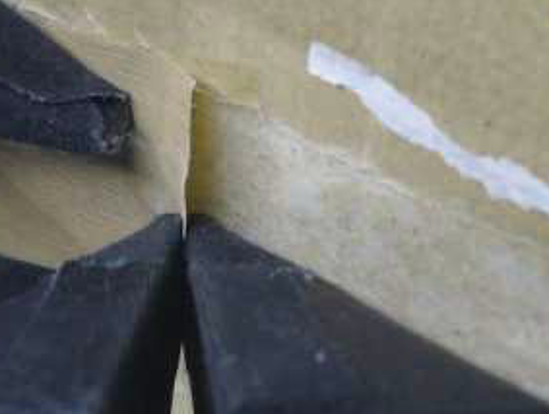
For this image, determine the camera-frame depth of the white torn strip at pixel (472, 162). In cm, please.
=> approximately 13.0 cm
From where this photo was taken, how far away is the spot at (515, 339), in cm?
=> approximately 13.5 cm
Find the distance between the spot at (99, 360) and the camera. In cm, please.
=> approximately 8.8 cm
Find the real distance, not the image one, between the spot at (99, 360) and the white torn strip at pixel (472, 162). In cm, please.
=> approximately 5.6 cm
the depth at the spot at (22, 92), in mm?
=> approximately 149 mm
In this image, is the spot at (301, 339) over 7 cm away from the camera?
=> yes
